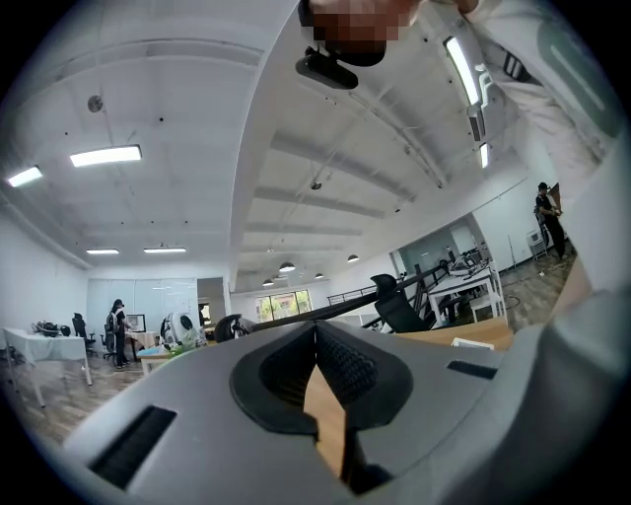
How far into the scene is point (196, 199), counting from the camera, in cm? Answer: 287.0 cm, roughly.
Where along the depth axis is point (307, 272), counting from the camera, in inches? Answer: The depth is 281.9 in.
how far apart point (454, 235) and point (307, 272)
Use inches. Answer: ~251.5 in
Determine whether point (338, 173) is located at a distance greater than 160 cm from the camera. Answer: Yes.
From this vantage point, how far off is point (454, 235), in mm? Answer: I'd estimate 4286 mm.
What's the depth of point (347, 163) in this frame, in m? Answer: Roughly 2.959 m.
